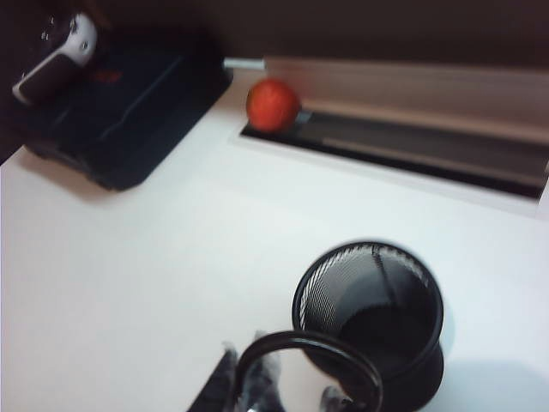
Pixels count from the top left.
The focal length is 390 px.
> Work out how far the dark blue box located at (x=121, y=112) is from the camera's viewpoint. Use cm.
It's roughly 52.9 centimetres from the lens.
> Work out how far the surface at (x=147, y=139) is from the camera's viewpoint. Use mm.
About 556 millimetres.
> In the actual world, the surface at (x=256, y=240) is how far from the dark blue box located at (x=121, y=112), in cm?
26.6 centimetres or so.
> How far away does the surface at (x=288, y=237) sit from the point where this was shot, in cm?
The depth is 42.3 centimetres.
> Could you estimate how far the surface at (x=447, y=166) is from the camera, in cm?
Around 40.4 centimetres.
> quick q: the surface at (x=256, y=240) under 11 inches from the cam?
nope
